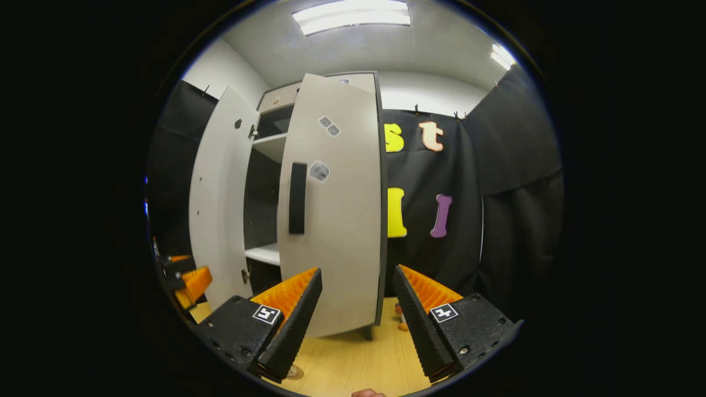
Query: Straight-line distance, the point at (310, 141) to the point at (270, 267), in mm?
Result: 678
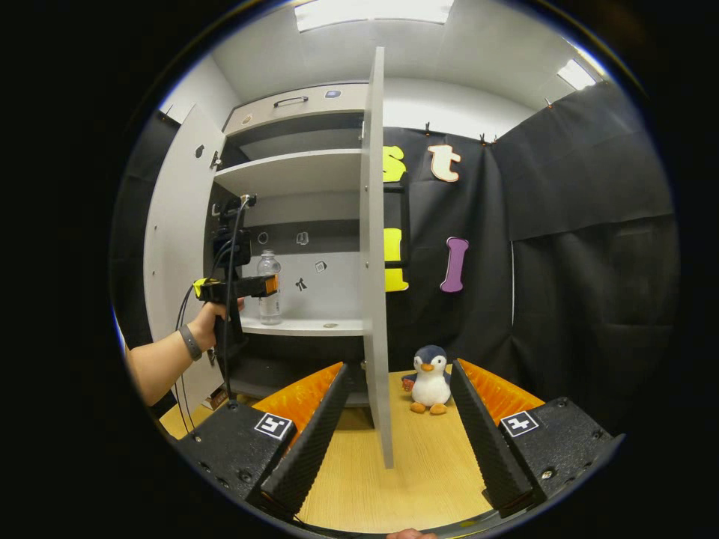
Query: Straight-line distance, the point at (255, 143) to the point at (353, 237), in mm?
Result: 559
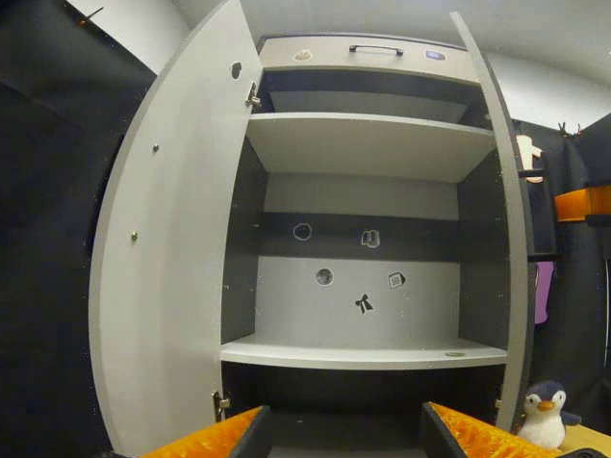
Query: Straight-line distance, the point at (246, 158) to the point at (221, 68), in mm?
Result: 236
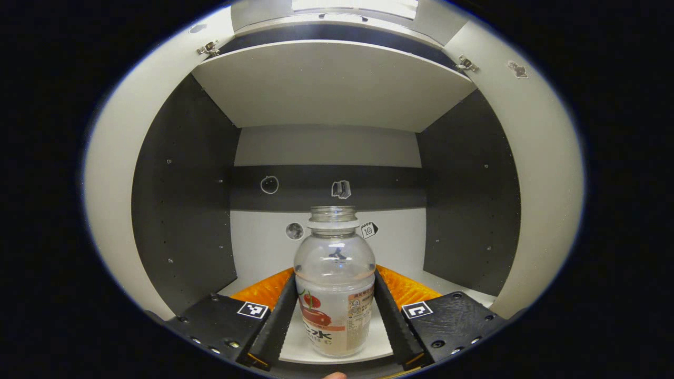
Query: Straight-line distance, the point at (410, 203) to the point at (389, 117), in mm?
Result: 232
